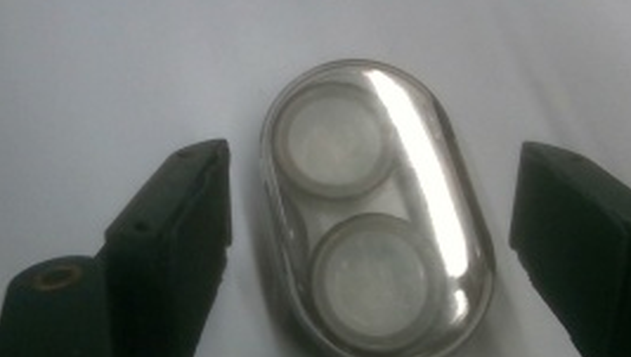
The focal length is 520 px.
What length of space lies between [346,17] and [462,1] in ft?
0.107

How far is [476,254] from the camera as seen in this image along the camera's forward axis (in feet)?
0.335

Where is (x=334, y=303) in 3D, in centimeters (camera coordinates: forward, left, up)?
(9.7, -0.4, -2.3)

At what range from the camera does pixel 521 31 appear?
13.5 cm

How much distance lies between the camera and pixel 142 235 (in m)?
0.064

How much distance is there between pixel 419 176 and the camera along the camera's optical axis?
0.108 m

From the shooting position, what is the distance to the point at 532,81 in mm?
131

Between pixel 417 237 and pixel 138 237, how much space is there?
2.26 inches

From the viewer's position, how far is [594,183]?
0.076 m

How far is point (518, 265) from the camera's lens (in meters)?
0.117

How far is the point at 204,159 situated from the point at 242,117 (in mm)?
43

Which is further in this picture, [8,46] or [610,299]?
[8,46]

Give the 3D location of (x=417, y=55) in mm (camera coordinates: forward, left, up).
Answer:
(132, -27, 32)

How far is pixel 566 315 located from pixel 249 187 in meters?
0.070

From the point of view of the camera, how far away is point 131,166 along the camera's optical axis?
0.122 metres

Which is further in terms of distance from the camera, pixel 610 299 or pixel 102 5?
pixel 102 5

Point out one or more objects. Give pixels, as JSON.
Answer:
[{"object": "clear oval capsule", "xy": [369, 216]}]

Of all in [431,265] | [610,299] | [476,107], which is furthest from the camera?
[476,107]
